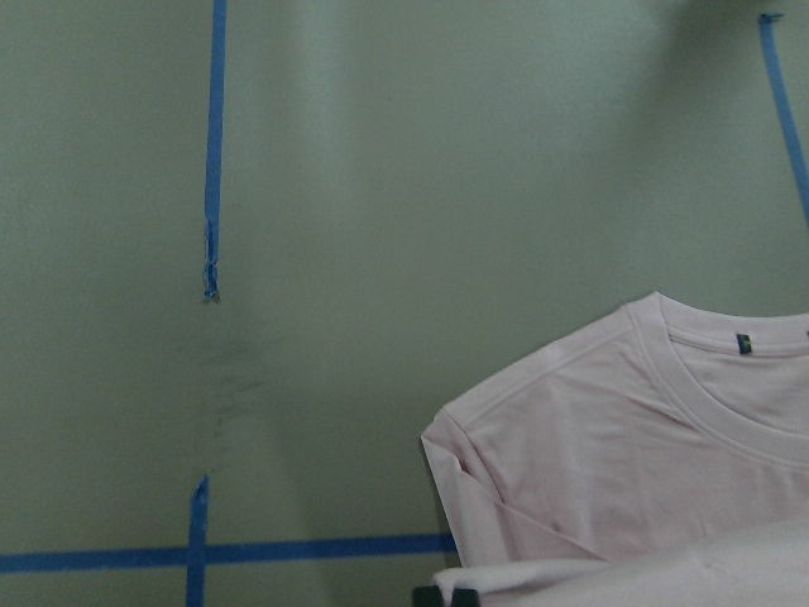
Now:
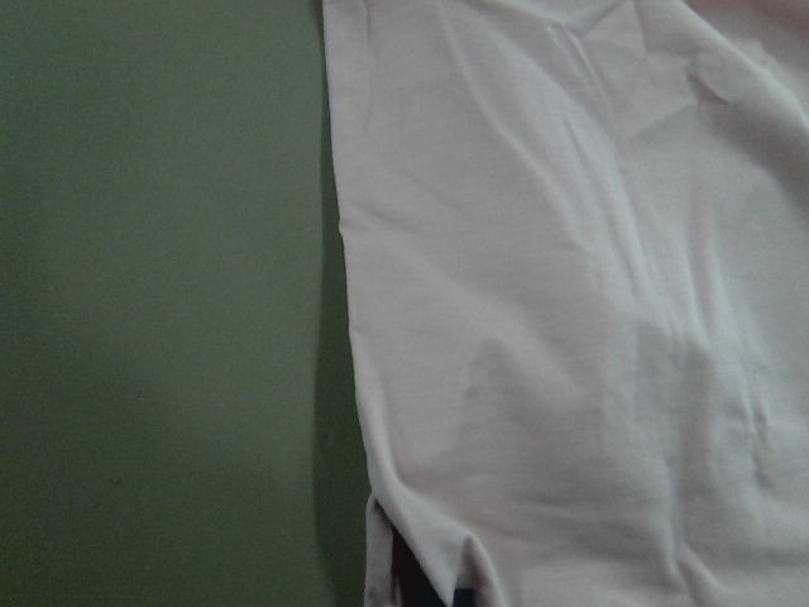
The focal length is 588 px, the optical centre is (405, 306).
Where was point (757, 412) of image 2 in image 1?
out of view
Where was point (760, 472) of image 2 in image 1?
out of view
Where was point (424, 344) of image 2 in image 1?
out of view
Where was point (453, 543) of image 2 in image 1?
out of view
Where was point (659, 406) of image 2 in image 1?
out of view
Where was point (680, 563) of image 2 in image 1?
out of view
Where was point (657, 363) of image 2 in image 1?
out of view
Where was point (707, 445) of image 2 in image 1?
out of view
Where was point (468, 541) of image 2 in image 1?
out of view
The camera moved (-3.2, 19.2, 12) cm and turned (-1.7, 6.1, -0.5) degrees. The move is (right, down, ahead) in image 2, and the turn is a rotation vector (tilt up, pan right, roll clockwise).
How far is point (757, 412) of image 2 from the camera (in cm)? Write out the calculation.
Match in image 1: out of view, so can't triangulate
Depth by eye ~ 20.5 cm
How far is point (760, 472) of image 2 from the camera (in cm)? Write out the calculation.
Match in image 1: out of view, so can't triangulate
Depth by eye ~ 19.9 cm
